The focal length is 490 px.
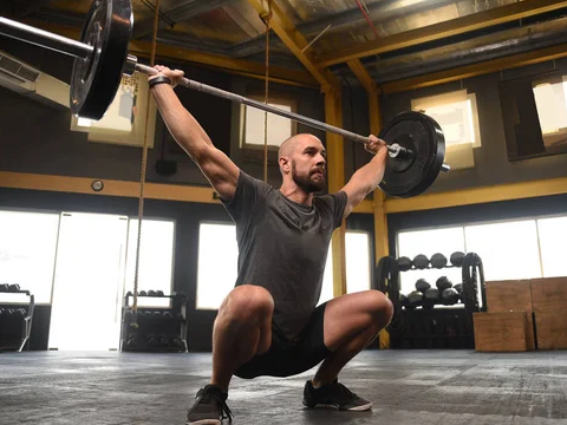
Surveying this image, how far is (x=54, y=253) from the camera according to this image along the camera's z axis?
21.1 feet

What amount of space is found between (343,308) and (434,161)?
45.7 inches

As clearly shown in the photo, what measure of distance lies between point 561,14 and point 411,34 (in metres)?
2.07

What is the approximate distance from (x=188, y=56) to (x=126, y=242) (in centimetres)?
290

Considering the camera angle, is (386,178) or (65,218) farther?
(65,218)

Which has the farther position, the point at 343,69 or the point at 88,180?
the point at 343,69

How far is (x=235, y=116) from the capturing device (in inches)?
290

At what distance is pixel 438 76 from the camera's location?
310 inches

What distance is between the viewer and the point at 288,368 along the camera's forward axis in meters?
1.37

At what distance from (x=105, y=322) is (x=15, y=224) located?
174 cm

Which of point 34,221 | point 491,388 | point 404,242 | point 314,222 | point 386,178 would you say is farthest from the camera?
point 404,242

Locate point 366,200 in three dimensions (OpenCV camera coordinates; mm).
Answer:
(1336, -199, 7839)

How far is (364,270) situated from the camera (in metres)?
7.65

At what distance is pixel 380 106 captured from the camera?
8411mm

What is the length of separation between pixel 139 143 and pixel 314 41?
9.46 feet

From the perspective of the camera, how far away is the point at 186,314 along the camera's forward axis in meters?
6.60

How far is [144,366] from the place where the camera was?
3.45 m

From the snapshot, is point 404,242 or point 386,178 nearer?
point 386,178

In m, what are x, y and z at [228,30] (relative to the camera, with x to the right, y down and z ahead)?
(-0.78, -2.60, 6.96)

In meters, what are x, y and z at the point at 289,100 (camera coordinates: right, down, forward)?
(0.11, -1.82, 7.96)

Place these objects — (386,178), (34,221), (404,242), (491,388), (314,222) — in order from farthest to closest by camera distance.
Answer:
(404,242) → (34,221) → (386,178) → (491,388) → (314,222)

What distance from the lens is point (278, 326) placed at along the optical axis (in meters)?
1.28

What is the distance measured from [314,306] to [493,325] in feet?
15.2
